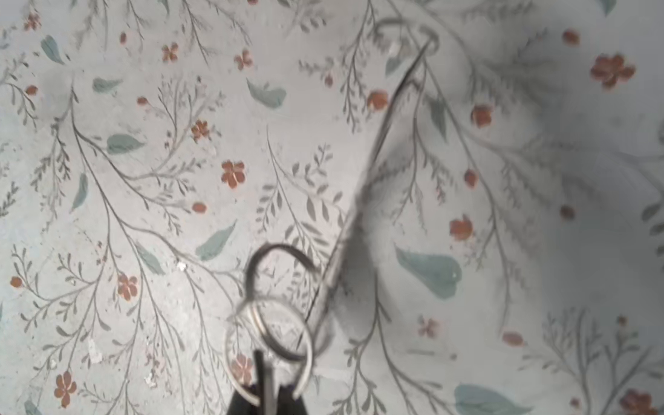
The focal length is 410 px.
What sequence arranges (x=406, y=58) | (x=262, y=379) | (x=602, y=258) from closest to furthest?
1. (x=262, y=379)
2. (x=602, y=258)
3. (x=406, y=58)

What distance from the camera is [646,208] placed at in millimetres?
210

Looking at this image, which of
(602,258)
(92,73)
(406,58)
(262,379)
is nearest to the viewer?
(262,379)

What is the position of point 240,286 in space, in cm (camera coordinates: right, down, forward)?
(-5.5, 4.2, 23.5)

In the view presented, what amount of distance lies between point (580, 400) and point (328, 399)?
11.4 cm

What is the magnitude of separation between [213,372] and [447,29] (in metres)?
0.223

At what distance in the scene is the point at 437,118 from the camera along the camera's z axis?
227 millimetres

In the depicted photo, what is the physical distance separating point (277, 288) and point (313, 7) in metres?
0.159

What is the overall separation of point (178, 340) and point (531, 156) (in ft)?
0.702

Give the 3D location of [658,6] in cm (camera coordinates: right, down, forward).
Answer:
(15.4, -9.1, 21.6)

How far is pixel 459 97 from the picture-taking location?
0.226 metres

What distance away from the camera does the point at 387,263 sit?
8.82 inches

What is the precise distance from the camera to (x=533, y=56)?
22.3 centimetres

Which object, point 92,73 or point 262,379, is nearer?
point 262,379

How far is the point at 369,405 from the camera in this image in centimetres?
21.9

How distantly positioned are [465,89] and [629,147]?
0.249 feet

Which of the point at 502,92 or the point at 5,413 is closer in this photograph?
the point at 502,92

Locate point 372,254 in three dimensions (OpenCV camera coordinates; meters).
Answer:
(0.019, 0.023, 0.226)

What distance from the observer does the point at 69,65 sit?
0.269 m

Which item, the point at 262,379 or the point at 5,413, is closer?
the point at 262,379

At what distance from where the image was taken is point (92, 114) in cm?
26.2

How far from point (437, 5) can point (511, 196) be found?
10.6 cm

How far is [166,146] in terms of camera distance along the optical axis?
0.251 meters
